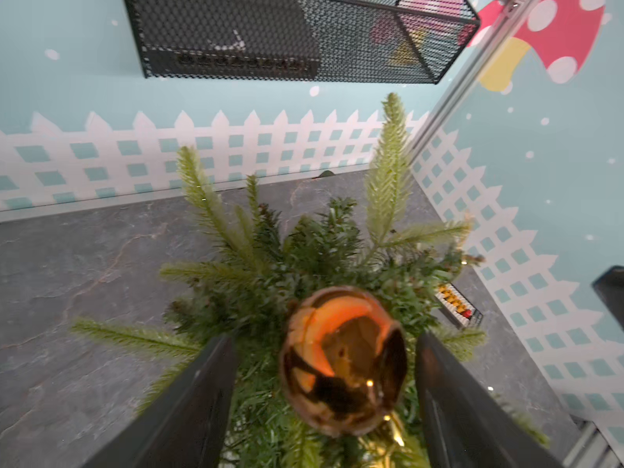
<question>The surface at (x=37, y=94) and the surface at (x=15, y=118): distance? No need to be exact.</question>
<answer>roughly 47 mm</answer>
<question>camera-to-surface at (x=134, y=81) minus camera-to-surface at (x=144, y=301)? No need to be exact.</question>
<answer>roughly -75 mm</answer>
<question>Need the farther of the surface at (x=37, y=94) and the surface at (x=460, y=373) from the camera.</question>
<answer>the surface at (x=37, y=94)</answer>
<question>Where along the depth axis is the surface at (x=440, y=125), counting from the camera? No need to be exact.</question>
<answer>roughly 685 mm</answer>
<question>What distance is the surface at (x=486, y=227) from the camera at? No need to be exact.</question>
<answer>roughly 653 mm</answer>
